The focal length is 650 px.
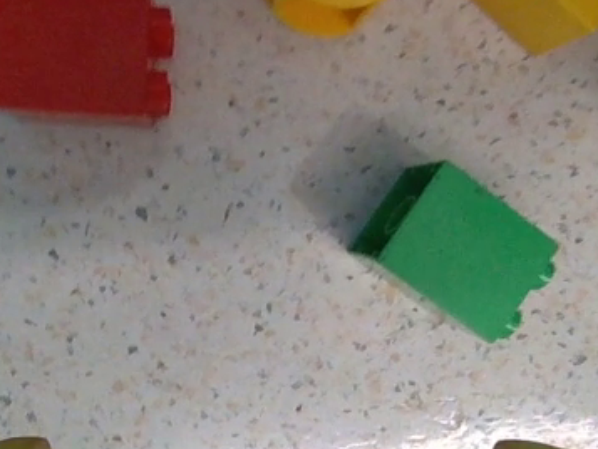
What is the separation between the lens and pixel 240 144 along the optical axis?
0.624 ft

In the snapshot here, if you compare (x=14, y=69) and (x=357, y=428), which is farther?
(x=357, y=428)

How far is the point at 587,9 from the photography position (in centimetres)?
17.1

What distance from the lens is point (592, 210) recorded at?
0.207m

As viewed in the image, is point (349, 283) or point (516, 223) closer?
point (516, 223)

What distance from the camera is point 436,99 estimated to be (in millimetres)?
198

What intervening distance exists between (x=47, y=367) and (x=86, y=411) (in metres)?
0.017

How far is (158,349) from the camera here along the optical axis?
0.620 feet

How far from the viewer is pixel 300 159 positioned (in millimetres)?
193

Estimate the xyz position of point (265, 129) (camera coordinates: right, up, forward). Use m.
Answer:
(-0.010, 0.028, 0.191)

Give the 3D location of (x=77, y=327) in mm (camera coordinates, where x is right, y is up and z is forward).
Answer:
(-64, -30, 185)

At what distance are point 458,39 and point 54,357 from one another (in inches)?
5.97

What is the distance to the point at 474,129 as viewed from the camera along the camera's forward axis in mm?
200

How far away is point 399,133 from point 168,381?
0.100m

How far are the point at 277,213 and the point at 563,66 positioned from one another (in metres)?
0.098

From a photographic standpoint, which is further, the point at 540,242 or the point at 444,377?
the point at 444,377

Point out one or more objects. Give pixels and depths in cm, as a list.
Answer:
- green brick (458,248): 16.7 cm
- smaller red brick (76,44): 15.3 cm

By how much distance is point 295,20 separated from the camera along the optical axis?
189mm
